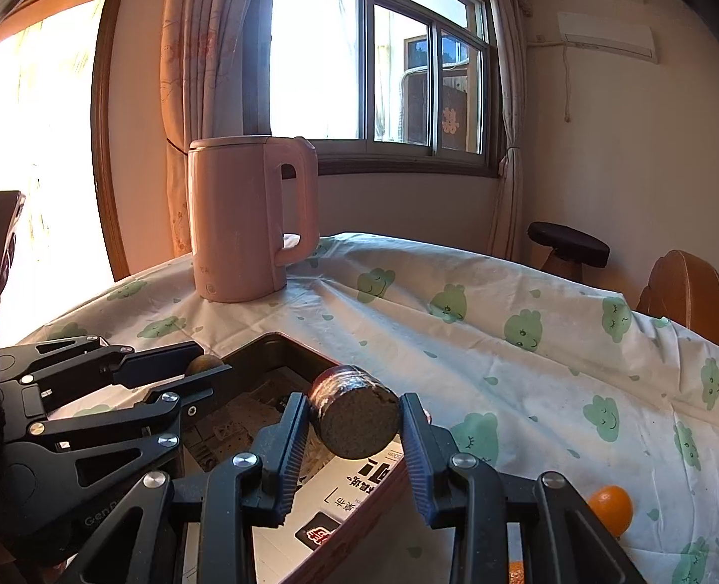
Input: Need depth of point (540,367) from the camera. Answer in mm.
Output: ~265 millimetres.
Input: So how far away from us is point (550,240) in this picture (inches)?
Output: ~64.7 inches.
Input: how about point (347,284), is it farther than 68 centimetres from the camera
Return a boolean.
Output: False
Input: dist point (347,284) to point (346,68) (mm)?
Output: ~1309 millimetres.
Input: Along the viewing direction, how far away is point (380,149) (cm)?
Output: ~140.4 centimetres.
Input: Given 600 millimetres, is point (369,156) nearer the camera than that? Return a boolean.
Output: False
